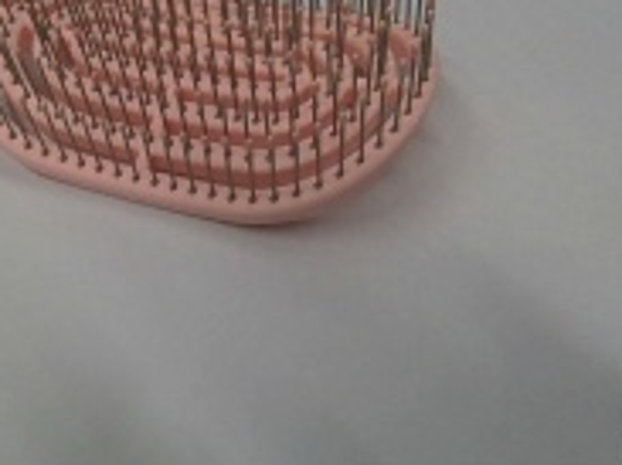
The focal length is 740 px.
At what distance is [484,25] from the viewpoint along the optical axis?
20.8cm

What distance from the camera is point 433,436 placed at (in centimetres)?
14.0

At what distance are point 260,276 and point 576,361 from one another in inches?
2.50

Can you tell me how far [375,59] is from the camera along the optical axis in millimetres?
173

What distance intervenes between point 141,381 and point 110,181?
0.050 m

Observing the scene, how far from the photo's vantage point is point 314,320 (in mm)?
153

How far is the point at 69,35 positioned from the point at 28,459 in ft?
0.347

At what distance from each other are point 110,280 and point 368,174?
0.060 metres

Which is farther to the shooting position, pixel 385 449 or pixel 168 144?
pixel 168 144

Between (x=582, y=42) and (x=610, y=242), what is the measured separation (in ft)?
0.209

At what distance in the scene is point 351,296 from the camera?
0.157m

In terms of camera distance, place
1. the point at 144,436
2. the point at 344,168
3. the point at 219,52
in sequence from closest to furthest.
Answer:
the point at 144,436 → the point at 344,168 → the point at 219,52

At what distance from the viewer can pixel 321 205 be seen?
0.528 feet

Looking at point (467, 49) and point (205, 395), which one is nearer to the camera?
point (205, 395)

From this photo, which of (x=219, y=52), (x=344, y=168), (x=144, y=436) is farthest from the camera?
(x=219, y=52)

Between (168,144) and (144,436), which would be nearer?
(144,436)

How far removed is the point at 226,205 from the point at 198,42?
0.049m

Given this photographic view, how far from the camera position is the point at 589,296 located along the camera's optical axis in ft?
0.521

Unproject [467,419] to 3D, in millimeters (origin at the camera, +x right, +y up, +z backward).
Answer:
(28, -34, -143)

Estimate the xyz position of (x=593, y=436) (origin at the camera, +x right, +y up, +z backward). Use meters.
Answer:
(0.049, -0.036, -0.141)

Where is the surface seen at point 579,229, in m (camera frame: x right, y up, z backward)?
(0.056, 0.001, -0.169)

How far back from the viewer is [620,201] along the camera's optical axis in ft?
0.569

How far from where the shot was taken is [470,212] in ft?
0.562
